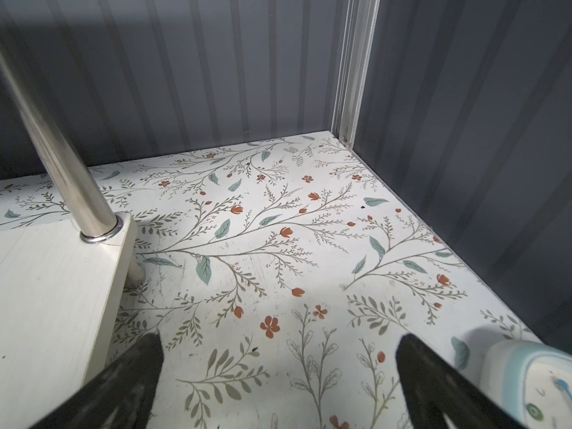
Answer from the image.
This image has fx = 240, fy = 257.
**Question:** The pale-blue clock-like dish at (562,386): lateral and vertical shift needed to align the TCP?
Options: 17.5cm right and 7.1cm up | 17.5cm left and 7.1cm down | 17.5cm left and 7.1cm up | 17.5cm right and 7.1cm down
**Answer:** 17.5cm right and 7.1cm down

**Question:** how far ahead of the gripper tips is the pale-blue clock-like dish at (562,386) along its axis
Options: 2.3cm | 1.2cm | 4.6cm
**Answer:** 2.3cm

